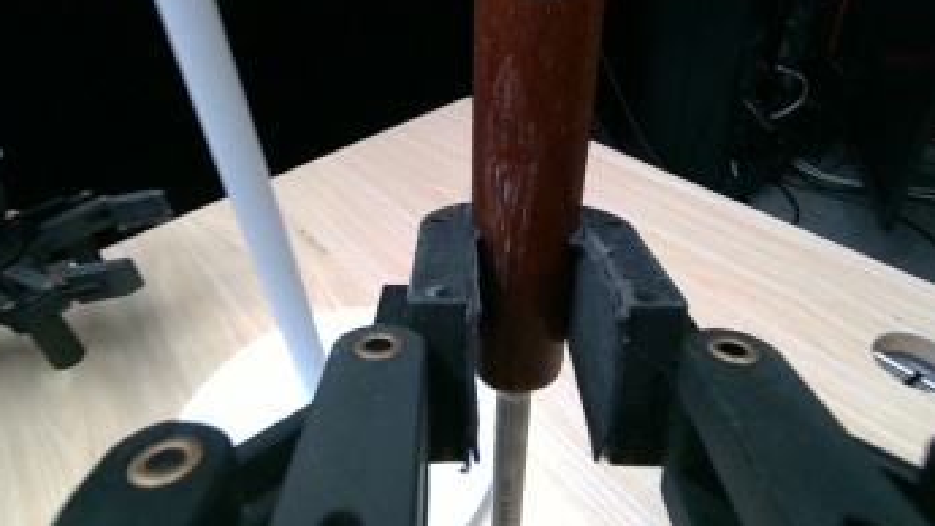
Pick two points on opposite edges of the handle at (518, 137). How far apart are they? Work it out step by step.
Physical size ≈ 1.7 cm
Opposite edges: (472, 137), (588, 138)
Size in the image = √((588 - 472)² + (138 - 137)²) = 116 px
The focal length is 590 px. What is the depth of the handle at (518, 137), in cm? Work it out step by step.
Depth = focal length × physical size / size in the image = 590 × 1.7 / 116 = 8.6 cm
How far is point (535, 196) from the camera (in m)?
0.086
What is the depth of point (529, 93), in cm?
7.9
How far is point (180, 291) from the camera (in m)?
0.513
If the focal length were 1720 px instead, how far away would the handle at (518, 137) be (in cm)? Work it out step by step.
Depth = focal length × physical size / size in the image = 1720 × 1.7 / 116 = 25.2 cm
